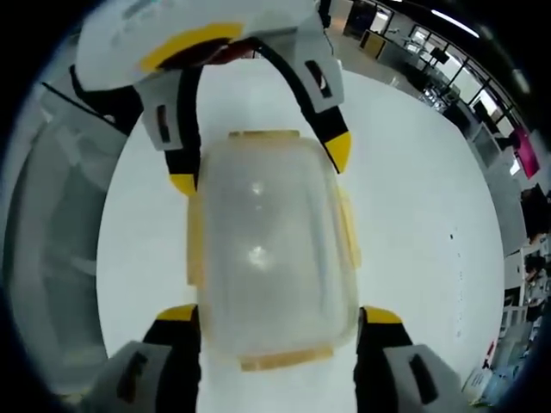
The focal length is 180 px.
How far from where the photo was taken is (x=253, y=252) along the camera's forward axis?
0.505 ft

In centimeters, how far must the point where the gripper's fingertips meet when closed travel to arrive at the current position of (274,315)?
2.9

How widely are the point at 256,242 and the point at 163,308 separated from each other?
131mm

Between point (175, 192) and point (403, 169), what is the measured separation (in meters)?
0.35

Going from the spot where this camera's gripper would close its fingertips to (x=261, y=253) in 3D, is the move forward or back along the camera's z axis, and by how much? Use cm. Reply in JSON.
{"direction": "forward", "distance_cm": 2.7}

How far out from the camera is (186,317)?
79 millimetres

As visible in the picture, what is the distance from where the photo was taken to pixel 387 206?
0.22 metres

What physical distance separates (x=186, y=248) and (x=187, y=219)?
1.26 inches

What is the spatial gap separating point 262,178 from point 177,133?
9.3 cm

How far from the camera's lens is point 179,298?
0.525ft

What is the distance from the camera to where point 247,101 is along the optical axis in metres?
0.26

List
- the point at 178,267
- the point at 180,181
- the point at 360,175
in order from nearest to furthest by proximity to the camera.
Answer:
the point at 180,181 < the point at 178,267 < the point at 360,175

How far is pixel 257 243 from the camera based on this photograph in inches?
6.16

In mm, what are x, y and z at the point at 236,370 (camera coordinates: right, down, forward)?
(-43, 160, 141)

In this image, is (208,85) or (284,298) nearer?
(284,298)

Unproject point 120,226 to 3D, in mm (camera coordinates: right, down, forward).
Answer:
(-206, 9, 174)

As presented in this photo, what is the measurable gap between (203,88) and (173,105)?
0.940ft

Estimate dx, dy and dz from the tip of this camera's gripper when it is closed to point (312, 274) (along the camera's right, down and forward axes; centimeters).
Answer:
(2.0, -0.8, 2.3)

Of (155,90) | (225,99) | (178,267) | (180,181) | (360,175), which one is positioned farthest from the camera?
(225,99)

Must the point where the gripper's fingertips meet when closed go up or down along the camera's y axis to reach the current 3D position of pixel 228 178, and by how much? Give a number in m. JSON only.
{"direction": "up", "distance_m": 0.096}

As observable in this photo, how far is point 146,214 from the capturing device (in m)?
0.18

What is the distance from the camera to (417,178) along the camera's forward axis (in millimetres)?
253

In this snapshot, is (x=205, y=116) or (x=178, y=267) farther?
(x=205, y=116)

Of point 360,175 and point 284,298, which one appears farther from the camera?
point 360,175

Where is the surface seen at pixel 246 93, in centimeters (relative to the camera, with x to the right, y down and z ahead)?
(-5.4, -23.3, 27.1)

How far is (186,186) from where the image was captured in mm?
142

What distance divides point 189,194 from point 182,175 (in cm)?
2.2
